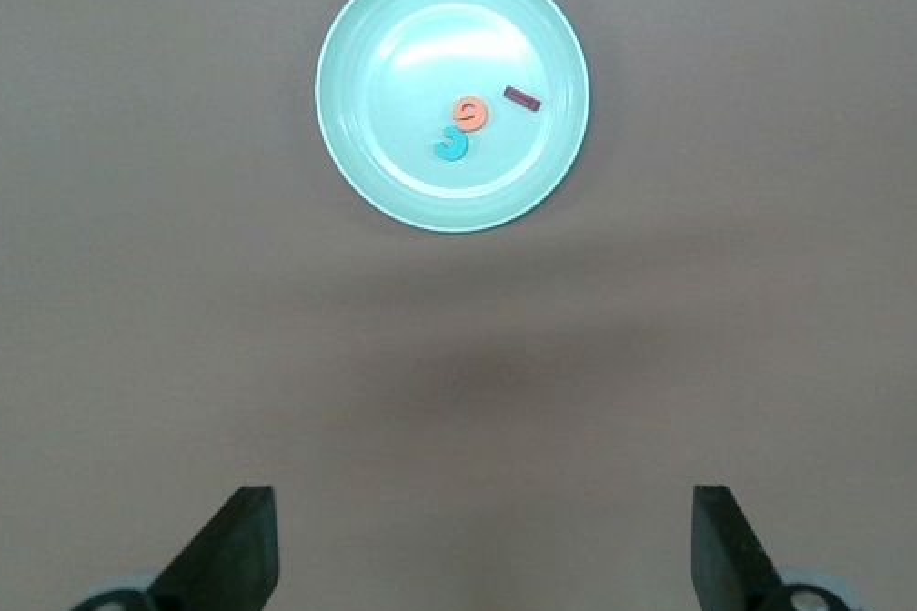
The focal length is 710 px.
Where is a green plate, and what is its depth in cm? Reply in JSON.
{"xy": [390, 37], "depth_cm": 51.4}
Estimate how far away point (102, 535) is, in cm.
58.8
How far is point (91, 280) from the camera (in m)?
0.548
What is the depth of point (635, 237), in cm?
55.8
